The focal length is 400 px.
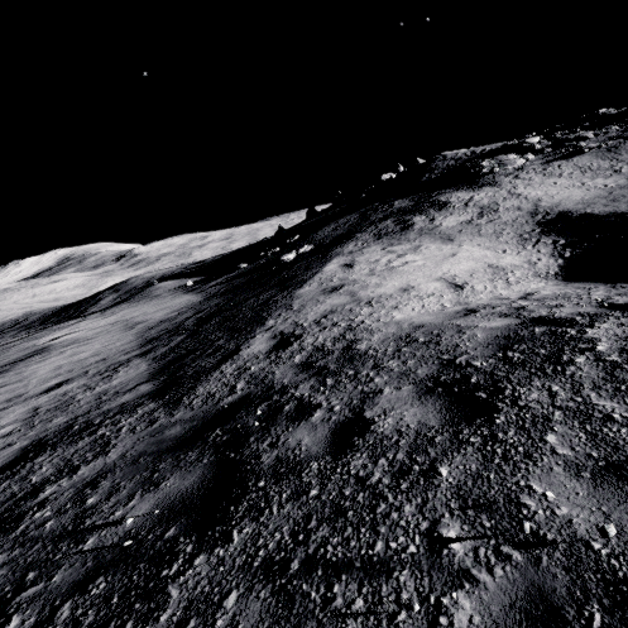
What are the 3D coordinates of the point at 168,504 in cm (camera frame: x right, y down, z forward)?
(-118, 154, 333)

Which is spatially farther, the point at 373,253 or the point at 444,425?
the point at 373,253

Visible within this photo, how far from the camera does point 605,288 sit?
275 inches

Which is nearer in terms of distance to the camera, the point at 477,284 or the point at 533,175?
the point at 477,284

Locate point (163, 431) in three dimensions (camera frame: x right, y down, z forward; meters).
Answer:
(-1.86, 1.44, 5.02)

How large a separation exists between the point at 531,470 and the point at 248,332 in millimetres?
6508

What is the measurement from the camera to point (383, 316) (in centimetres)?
722

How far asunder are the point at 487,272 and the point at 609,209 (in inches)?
266

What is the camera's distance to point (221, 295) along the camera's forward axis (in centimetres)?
1820

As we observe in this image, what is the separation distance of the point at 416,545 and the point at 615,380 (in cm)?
211

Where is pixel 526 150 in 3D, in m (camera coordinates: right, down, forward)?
(14.16, -10.94, 26.85)

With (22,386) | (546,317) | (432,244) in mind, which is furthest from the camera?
(432,244)

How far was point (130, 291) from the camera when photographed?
6647 cm

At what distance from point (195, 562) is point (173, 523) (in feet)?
1.87

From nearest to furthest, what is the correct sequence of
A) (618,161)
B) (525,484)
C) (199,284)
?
(525,484)
(618,161)
(199,284)

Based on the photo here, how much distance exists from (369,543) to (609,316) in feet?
13.6

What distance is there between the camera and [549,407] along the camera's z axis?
10.0 ft

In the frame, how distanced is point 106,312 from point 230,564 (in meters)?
24.7

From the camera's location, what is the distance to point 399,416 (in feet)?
11.8

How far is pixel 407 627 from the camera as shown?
1784 mm

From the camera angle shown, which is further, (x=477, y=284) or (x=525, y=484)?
(x=477, y=284)

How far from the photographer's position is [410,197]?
88.1 ft

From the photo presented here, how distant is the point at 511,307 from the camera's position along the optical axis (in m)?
6.40
